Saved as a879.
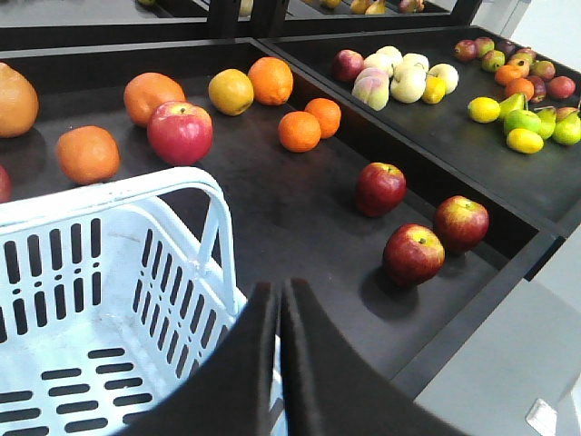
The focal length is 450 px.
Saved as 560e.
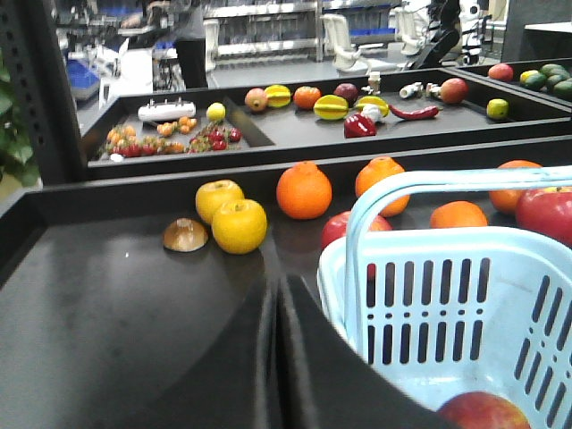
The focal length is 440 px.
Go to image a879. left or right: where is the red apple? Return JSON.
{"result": "left"}

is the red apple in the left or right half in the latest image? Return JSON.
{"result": "right"}

